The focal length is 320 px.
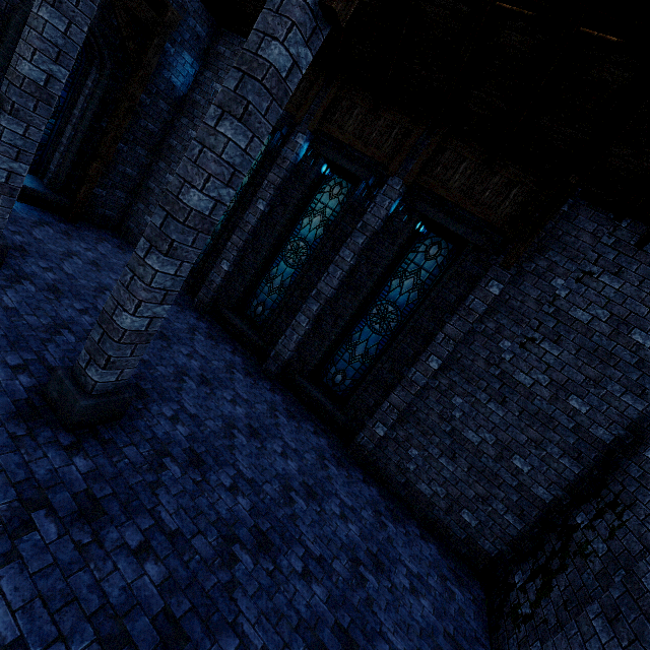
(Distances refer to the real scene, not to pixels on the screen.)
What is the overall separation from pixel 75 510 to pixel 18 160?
5482mm

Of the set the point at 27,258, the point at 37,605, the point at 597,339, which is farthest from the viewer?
the point at 27,258

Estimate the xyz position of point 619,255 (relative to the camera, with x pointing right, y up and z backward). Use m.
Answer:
(5.33, 1.26, -5.89)

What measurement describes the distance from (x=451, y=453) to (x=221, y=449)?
465 cm

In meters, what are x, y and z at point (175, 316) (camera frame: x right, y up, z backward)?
(-3.85, 0.22, -8.35)

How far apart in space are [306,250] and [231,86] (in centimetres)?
549

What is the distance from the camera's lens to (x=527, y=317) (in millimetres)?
6398

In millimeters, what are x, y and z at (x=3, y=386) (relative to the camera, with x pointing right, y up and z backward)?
(-3999, -764, -4043)

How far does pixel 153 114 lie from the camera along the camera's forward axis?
971 cm

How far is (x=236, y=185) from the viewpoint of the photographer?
375 cm

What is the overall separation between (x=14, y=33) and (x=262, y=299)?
24.4ft

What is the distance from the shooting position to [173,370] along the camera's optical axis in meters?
6.38

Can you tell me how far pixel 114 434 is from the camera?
14.4ft

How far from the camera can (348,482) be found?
6676mm

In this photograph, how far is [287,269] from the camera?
8.98 metres

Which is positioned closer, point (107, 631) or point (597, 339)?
point (107, 631)

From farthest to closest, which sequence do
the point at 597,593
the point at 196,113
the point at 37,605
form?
the point at 196,113
the point at 597,593
the point at 37,605

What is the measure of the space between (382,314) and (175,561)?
19.9ft

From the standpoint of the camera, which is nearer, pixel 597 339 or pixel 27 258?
pixel 597 339

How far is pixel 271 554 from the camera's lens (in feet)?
14.0

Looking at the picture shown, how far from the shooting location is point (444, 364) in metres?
6.95

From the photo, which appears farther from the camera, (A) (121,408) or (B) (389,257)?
(B) (389,257)

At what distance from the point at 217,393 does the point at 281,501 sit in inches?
98.6
